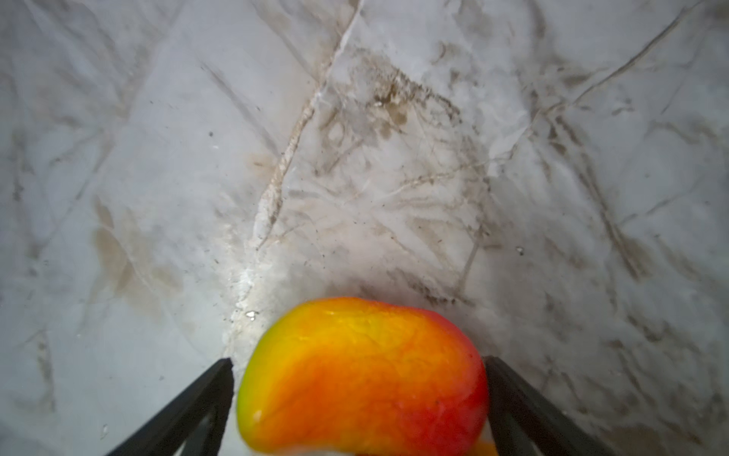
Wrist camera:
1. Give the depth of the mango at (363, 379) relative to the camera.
approximately 3.0 in
